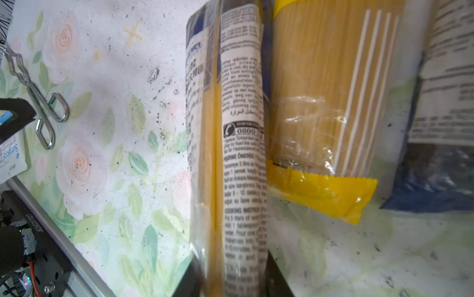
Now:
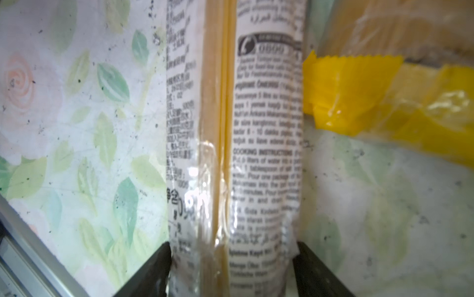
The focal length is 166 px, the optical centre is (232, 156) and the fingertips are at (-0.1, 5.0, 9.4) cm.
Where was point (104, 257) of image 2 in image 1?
[138, 282]
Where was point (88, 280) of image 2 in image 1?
out of view
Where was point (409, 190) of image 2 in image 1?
[320, 224]
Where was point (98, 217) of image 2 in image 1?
[132, 253]
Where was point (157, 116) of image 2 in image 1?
[165, 183]
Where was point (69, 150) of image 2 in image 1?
[113, 208]
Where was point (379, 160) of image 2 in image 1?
[299, 205]
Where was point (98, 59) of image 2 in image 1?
[128, 149]
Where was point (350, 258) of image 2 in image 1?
[293, 272]
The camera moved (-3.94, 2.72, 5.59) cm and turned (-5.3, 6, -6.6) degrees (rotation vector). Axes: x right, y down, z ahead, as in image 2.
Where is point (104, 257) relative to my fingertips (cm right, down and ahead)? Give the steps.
Same point in image 1: (138, 282)
Lens distortion: small
Without the rotation = (138, 282) rotated by (5.3, -6, 6.6) degrees = (107, 255)
Parallax in x = 107 - 104 = 3 px, too small to triangulate
Estimated depth ≈ 13.4 cm
Right of the camera ≈ -10.4 cm
Down from the camera ≈ 7.6 cm
From the fingertips = (right, down, depth) - fingertips = (-10.4, 7.6, 13.4) - (-0.1, 5.0, 9.4) = (-10.3, 2.6, 4.0) cm
Would the fingertips close on that exact spot? no
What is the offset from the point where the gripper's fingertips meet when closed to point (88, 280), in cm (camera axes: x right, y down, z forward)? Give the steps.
Same point in image 1: out of view, so can't triangulate
Estimated depth ≈ 14.0 cm
Right of the camera ≈ -12.2 cm
Down from the camera ≈ 9.7 cm
From the fingertips = (right, down, depth) - fingertips = (-12.2, 9.7, 14.0) - (-0.1, 5.0, 9.4) = (-12.1, 4.7, 4.6) cm
Would the fingertips close on that exact spot? no
